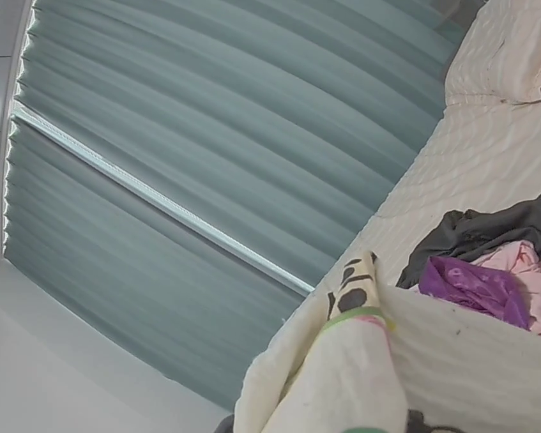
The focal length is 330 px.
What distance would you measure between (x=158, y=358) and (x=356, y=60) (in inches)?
105.89

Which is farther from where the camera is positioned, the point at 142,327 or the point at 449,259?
the point at 142,327

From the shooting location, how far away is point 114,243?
2.28m

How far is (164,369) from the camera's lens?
2668 mm

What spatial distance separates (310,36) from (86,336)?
2887 millimetres

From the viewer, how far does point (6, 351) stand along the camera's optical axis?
2.34 meters

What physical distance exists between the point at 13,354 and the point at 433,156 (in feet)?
11.46

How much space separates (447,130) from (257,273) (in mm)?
1393

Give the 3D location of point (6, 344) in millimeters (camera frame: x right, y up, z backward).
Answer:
(-2457, -1156, -2381)

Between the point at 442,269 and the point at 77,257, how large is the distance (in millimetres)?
2691

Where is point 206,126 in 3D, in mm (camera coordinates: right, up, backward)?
(-357, 510, -1827)

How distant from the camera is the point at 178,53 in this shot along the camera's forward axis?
170.3cm

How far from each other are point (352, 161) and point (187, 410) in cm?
239.7

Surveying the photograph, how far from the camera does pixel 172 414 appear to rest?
7.939 feet

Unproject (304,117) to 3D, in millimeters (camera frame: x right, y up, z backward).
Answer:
(182, 515, -1702)

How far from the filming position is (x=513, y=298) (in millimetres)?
353

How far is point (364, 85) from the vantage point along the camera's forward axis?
5.195 ft

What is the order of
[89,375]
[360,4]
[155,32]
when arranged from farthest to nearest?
[89,375], [155,32], [360,4]

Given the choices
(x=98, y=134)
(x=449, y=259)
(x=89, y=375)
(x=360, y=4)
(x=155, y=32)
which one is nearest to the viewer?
(x=449, y=259)

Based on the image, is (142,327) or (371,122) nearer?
(371,122)

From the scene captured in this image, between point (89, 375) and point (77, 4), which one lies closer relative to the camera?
point (77, 4)

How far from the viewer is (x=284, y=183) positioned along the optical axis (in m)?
1.85

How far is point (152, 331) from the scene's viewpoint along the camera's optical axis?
2.52 m
